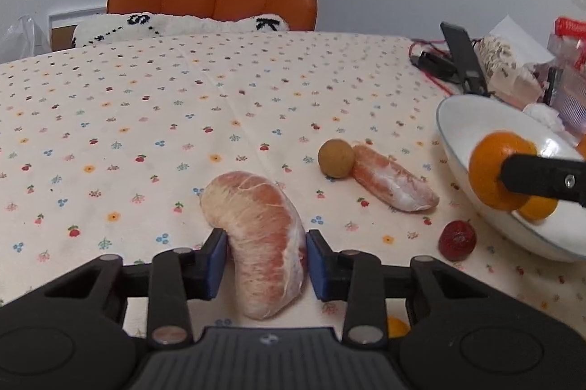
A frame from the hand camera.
What would you say the width of the brown fruit seen at <335, 158> is? The brown fruit seen at <335, 158>: about 25 millimeters.
which is deeper the peeled pomelo segment or the brown fruit seen at <335, 158> It would be the brown fruit.
Who's farther from the camera here, the red fruit seen at <456, 240> or the dotted tablecloth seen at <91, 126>? The farther one is the dotted tablecloth.
Please estimate how far the brown fruit seen at <335, 158> lies from the peeled pomelo segment seen at <260, 235>. I get 91 millimeters.
